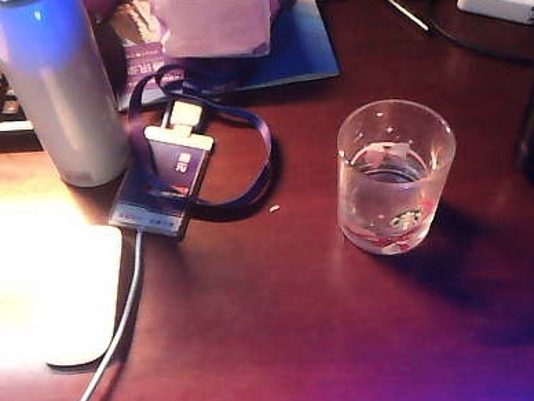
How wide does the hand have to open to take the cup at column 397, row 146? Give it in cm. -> 7.1 centimeters
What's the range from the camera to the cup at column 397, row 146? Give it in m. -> 0.457 meters
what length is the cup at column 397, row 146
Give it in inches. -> 4.5 inches
